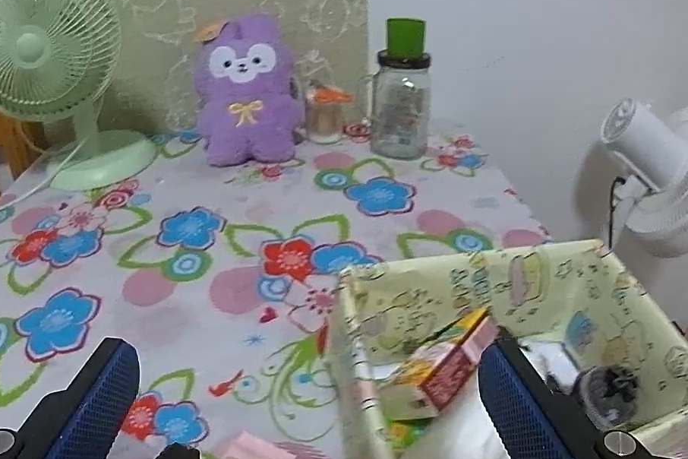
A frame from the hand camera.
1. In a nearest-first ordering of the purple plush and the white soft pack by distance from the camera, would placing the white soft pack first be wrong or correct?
correct
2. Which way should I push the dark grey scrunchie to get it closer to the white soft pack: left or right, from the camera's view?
left
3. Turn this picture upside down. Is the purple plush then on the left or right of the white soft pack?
right
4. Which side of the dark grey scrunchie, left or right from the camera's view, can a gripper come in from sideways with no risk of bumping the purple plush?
right
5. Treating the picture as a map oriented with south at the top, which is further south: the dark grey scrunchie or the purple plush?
the purple plush
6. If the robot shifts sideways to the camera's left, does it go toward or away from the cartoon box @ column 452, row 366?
away from
